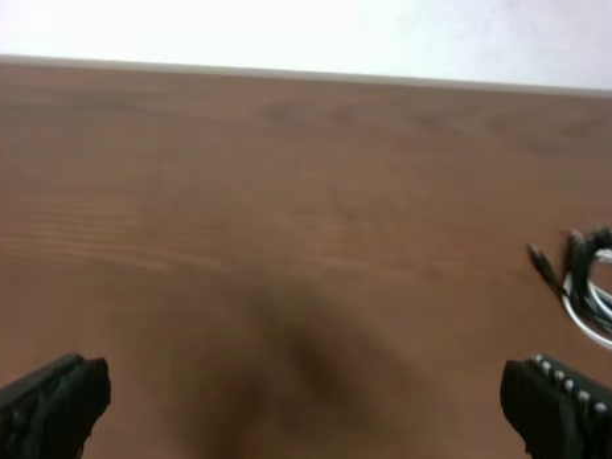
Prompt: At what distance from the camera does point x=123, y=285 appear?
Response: 36.4 cm.

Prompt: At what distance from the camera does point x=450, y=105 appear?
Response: 57.8 cm.

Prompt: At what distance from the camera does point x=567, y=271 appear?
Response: 39.2 cm.

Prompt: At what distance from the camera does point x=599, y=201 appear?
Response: 46.5 cm.

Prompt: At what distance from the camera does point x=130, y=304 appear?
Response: 35.2 cm.

